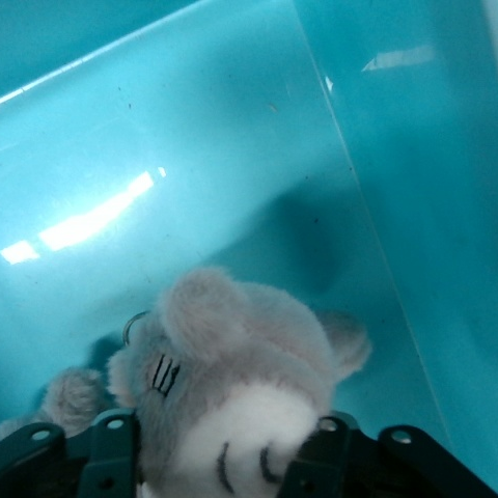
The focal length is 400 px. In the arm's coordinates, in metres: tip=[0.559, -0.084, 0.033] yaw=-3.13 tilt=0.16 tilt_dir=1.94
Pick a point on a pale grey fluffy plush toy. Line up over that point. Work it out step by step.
Pale grey fluffy plush toy: pixel (228, 372)
Spot straight below the gripper: (231, 360)
Offset right in the image ≈ 0.000 m
Offset up in the image ≈ 0.043 m, after correcting for the viewing angle (in raw pixels, the point is below the landing spot)
Image right, in the arm's axes = (cos(yaw), sin(yaw)) = (cos(-3.13), sin(-3.13)) = (-1.000, -0.012)
Image up, in the arm's axes = (-sin(yaw), cos(yaw)) = (0.012, -1.000)
Move = offset right × image right + offset up × image up = 0.000 × (-1.000, -0.012) + 0.043 × (0.012, -1.000) = (0.001, -0.043) m
Target = tip + move = (0.559, -0.084) + (0.001, -0.043) = (0.560, -0.127) m
Distance to move = √(0.001² + (-0.043)²) = 0.043 m
Lined up to begin with (within 0.02 m)? 0.043 ≥ 0.02, so no
